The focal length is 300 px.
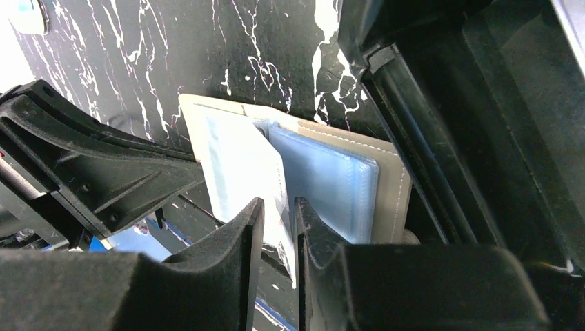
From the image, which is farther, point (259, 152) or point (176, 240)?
point (176, 240)

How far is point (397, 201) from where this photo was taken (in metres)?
0.128

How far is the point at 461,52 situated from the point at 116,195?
0.211 meters

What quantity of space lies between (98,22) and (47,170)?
6.21 inches

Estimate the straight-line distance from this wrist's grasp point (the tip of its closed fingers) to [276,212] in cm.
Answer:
2.2

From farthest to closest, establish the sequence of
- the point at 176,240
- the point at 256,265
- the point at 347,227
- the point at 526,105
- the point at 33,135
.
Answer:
1. the point at 176,240
2. the point at 33,135
3. the point at 347,227
4. the point at 256,265
5. the point at 526,105

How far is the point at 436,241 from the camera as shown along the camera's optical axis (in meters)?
0.133

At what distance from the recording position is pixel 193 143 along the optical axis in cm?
21.3

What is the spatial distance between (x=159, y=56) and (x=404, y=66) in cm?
20.3

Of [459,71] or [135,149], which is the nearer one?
[459,71]

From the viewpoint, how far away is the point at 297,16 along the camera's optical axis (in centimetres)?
13.2

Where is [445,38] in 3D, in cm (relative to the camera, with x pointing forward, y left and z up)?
(8.2, -4.2, 3.6)

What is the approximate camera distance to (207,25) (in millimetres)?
171

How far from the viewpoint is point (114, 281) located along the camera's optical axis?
0.032 m

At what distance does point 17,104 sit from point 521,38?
0.742 ft

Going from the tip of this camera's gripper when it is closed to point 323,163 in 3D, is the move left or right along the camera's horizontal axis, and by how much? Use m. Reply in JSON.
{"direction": "right", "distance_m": 0.022}

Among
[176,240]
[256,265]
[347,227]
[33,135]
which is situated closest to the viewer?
[256,265]

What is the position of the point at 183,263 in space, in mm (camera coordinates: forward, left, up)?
(68, 25, -22)

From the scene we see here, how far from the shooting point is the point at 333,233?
0.314ft

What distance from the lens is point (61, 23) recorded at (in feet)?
1.041

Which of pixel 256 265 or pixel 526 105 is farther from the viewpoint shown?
pixel 256 265

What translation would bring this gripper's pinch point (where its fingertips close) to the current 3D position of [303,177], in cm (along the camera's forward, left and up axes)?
(0.4, -1.3, 1.3)

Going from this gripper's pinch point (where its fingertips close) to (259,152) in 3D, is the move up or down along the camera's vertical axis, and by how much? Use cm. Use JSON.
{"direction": "up", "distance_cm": 2.7}

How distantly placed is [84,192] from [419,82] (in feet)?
0.678

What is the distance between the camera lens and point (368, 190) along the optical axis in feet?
0.428

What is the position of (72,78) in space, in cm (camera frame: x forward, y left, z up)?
(37.3, 27.9, 11.3)

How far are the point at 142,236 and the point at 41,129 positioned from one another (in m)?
0.359
